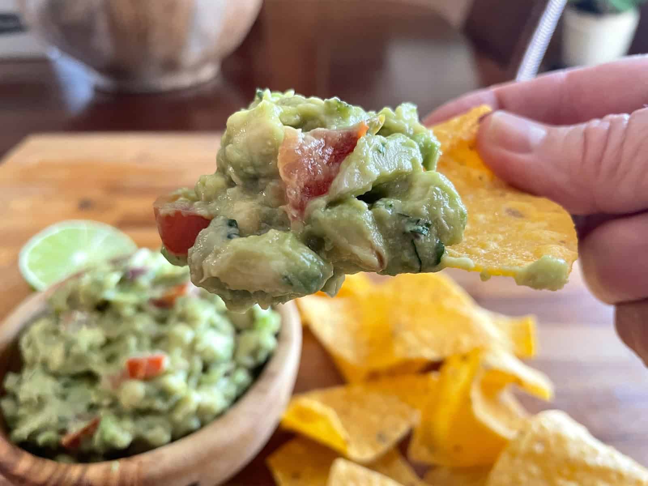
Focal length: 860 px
1. Please compute the straight-line distance between the white flower pot seen at (597, 36) and the lime wedge seen at (70, 250).
A: 100.2 centimeters B: 200.5 centimeters C: 25.0 centimeters D: 50.0 centimeters
D
2. Estimate the camera's range to the white flower pot.
A: 69.9 centimeters B: 318.9 centimeters C: 149.3 centimeters D: 32.7 centimeters
A
3. Which is nearer to us in this shot, the surface at (0, 37) or the lime wedge?
A: the surface at (0, 37) B: the lime wedge
B
4. Give me the direct distance from the surface at (53, 5) to the surface at (153, 174).
A: 18.0 centimeters B: 38.7 centimeters
A
5. between the surface at (153, 174) and the surface at (634, 174) which is further from camera
A: the surface at (153, 174) B: the surface at (634, 174)
A
6. What depth does the camera see the surface at (53, 5) at?
A: 214.0 centimeters B: 86.4 centimeters C: 54.9 centimeters D: 136.0 centimeters
C
7. Tell me how far it is between the surface at (0, 37) and the surface at (634, 174).
A: 51.8 centimeters B: 111.8 centimeters C: 241.5 centimeters
A
